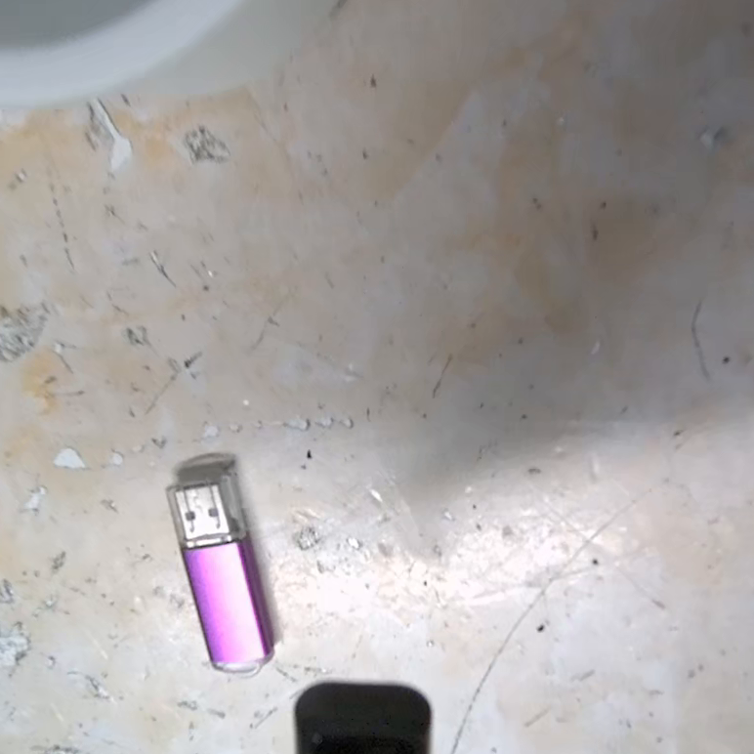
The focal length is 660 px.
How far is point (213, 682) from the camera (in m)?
0.184
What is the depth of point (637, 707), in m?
0.168
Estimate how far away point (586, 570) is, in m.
0.159
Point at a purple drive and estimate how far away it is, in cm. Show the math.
Location: (205, 494)
Edge pixels: (196, 457), (245, 673)
Size in pixels = sqrt((245 - 196)^2 + (673 - 457)^2) = 221 px
Real size: about 5.5 cm
Depth = focal length * real size / size in pixels = 660 * 5.5 / 221 = 16.4 cm
